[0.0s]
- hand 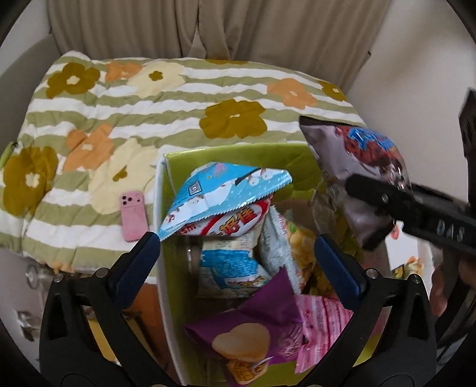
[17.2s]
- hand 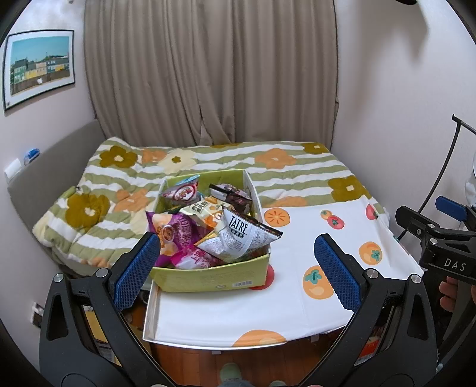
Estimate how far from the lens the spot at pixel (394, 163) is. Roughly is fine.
74 cm
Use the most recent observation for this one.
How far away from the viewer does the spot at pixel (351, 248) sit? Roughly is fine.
42 cm
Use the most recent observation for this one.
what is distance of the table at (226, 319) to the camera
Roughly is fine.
30 cm
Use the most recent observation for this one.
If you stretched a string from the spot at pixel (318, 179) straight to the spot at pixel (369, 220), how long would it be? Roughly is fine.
56 cm
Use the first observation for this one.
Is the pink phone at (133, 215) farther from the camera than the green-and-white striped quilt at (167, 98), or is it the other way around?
the green-and-white striped quilt
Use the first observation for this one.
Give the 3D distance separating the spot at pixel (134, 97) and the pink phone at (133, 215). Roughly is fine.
51 cm
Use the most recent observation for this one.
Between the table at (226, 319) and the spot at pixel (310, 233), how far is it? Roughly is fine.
33 cm
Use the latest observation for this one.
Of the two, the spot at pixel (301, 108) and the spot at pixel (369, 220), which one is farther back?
the spot at pixel (301, 108)
